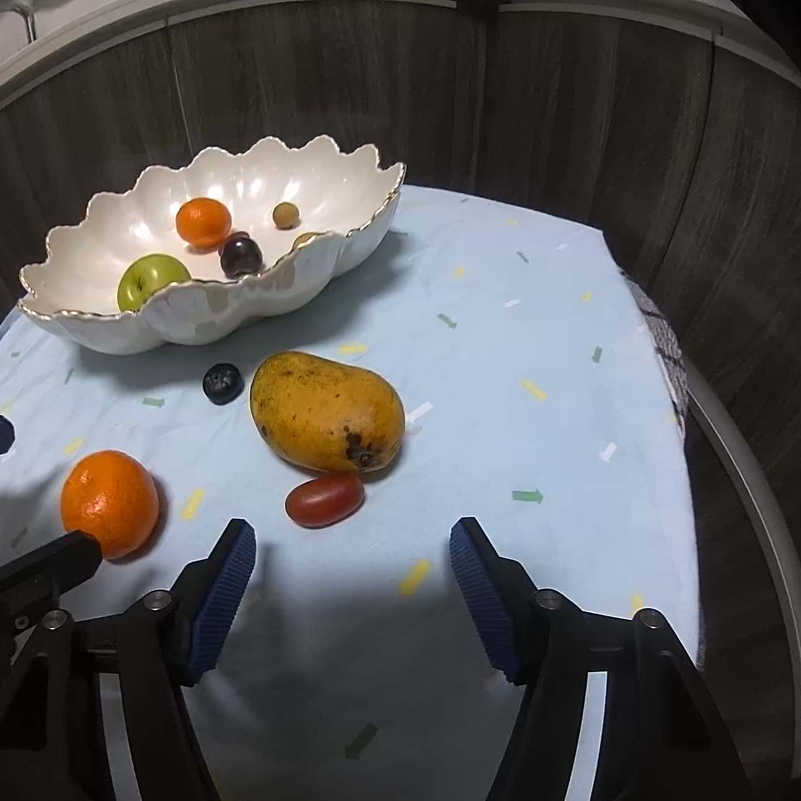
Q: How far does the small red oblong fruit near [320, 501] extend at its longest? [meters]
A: Around 0.031 m long.
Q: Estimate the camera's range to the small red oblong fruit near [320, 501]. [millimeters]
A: I'd say 138 mm.
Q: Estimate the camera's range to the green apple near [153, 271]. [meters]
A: Estimated at 0.181 m.
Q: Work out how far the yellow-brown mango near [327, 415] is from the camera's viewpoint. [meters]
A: Close to 0.135 m.
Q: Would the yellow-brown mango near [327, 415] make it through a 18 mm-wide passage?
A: nope
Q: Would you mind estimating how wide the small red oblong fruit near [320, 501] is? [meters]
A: Maybe 0.018 m.
